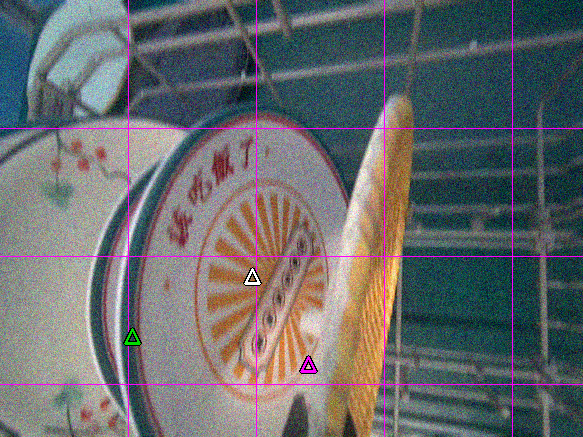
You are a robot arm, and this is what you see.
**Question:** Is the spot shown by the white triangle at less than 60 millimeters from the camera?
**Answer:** No.

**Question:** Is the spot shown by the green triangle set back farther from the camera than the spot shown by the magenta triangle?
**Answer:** No.

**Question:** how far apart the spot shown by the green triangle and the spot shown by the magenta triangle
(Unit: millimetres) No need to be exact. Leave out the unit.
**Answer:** 125

